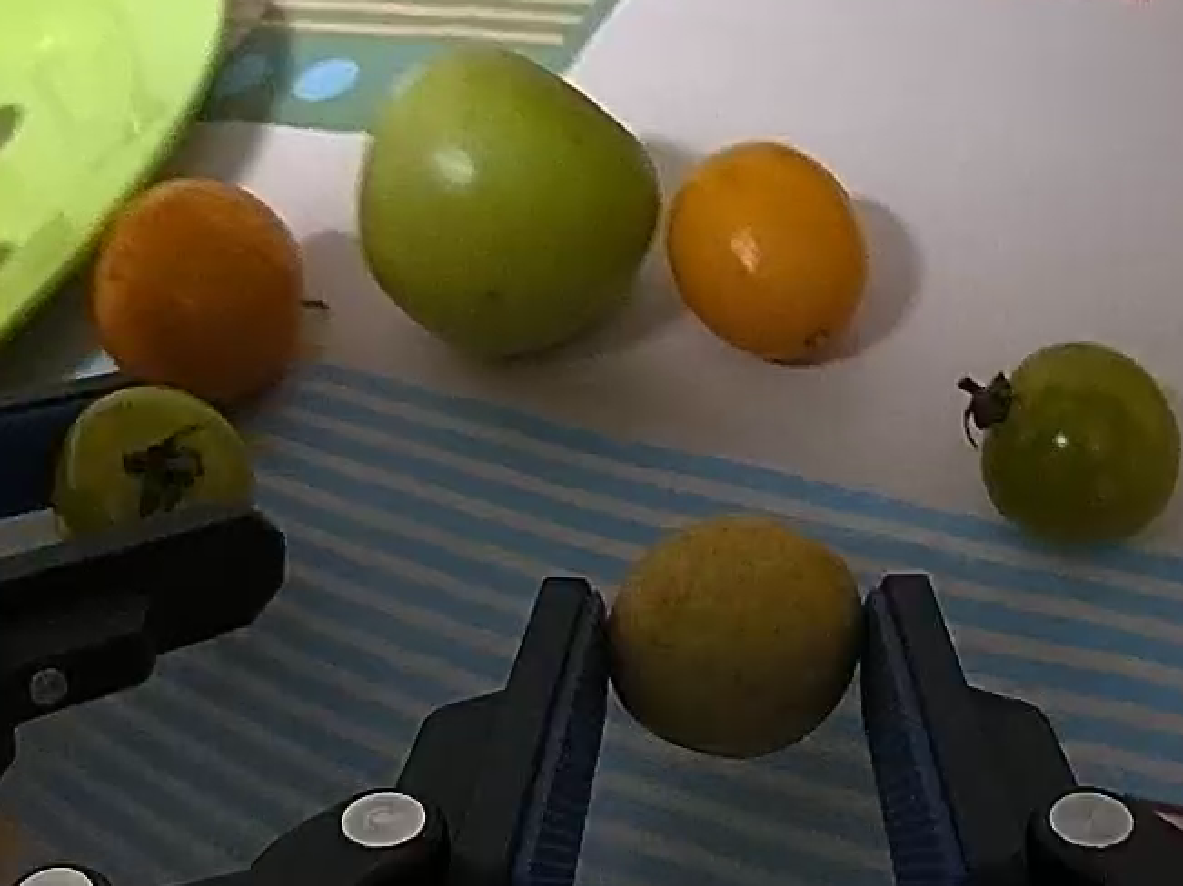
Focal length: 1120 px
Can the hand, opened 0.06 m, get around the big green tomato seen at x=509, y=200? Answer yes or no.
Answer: Yes
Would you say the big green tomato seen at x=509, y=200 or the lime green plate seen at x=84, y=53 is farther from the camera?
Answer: The lime green plate
